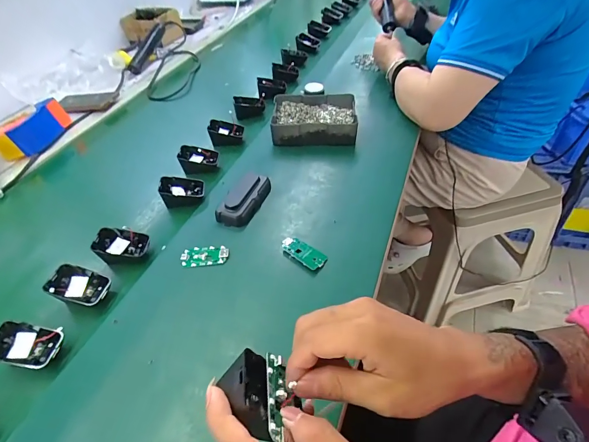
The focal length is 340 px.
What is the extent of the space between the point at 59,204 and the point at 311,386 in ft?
2.538

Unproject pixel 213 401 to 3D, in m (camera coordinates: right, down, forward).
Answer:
(-0.049, 0.109, 0.205)

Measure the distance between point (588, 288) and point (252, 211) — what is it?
49.38 inches

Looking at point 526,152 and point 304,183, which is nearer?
point 304,183

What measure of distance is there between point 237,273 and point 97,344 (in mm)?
183

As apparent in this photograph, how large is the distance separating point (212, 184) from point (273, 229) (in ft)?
0.524

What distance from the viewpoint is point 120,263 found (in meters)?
0.488

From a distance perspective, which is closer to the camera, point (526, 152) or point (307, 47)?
point (526, 152)

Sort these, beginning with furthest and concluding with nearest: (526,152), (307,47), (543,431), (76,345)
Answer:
(307,47), (526,152), (76,345), (543,431)

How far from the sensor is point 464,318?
111.1 centimetres

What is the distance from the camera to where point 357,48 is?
106.0 cm

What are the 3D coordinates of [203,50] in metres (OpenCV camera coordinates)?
(-0.310, -0.577, 1.151)

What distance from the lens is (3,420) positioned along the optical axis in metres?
0.360

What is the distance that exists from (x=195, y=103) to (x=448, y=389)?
2.886 feet

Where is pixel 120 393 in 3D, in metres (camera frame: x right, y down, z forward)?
(-0.187, 0.186, 0.365)

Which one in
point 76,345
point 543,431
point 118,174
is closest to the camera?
point 543,431

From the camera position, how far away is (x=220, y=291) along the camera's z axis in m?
0.430

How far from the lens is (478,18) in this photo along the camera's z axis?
1.812ft

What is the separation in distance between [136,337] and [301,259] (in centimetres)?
22.0

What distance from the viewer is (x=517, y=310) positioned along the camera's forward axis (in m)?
1.130

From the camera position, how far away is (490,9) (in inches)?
21.45

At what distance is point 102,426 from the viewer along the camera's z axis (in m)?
0.348
